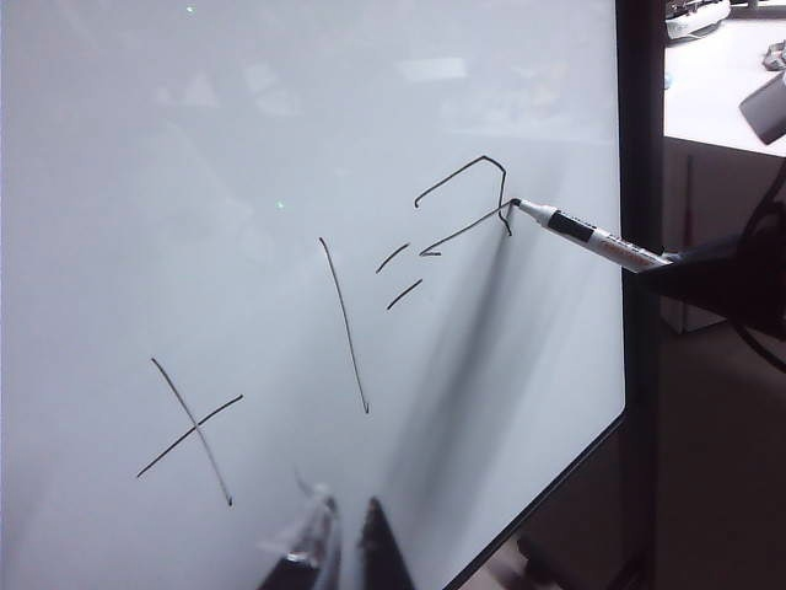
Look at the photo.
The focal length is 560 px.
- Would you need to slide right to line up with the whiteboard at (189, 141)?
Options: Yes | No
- No
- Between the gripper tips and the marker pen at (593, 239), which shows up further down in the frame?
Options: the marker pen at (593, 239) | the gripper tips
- the gripper tips
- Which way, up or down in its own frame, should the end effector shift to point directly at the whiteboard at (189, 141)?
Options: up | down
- up
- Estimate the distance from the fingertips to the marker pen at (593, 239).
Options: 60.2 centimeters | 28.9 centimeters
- 28.9 centimeters
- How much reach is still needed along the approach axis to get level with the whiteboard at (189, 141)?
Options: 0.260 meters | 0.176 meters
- 0.176 meters
